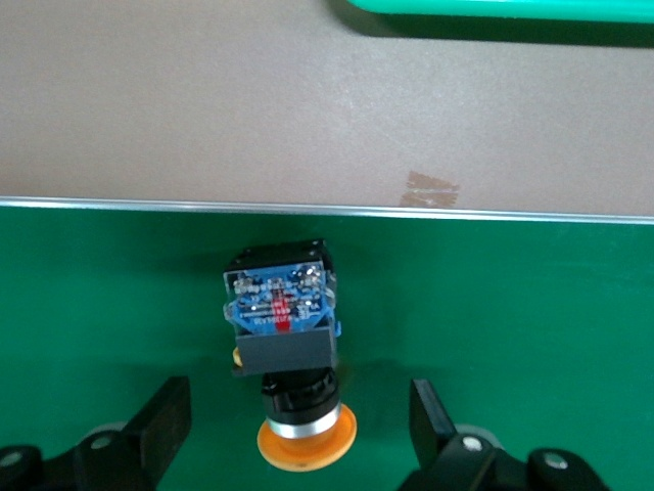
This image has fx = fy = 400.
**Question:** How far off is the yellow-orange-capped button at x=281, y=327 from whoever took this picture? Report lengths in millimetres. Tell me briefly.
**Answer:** Looking through the camera, the yellow-orange-capped button at x=281, y=327 is about 132mm away.

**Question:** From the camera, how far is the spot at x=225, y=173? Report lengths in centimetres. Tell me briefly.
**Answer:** The spot at x=225, y=173 appears at a camera distance of 21.7cm.

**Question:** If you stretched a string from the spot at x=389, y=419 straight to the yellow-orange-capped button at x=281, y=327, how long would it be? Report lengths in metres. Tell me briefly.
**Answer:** A string stretched from the spot at x=389, y=419 to the yellow-orange-capped button at x=281, y=327 would measure 0.074m.

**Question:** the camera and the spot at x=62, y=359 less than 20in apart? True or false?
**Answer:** True

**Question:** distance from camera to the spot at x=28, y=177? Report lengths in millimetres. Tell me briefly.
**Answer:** The camera is separated from the spot at x=28, y=177 by 218mm.

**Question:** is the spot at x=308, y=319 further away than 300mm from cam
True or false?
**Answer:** False

